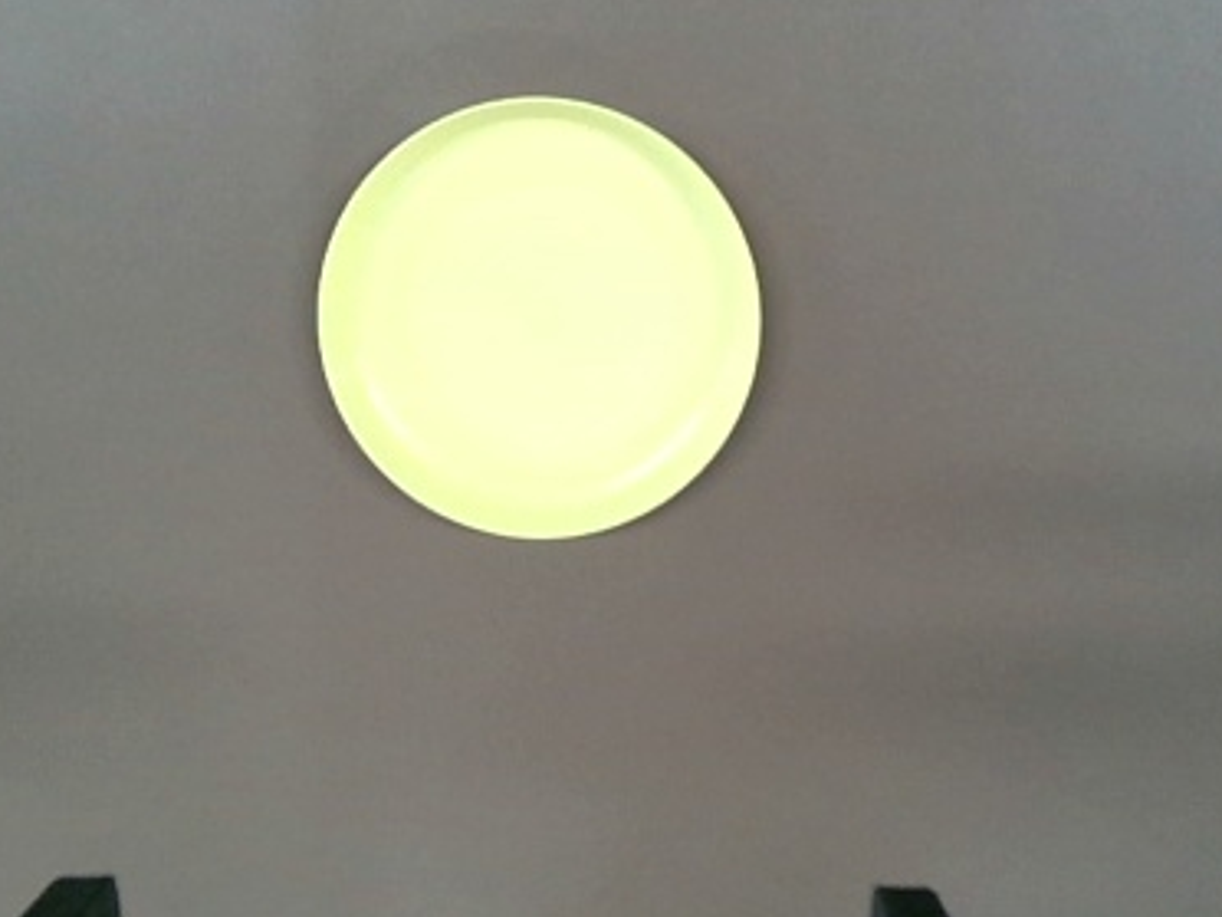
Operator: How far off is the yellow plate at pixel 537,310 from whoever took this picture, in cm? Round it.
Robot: ~55 cm
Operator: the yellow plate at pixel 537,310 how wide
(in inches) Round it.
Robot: ~7 in
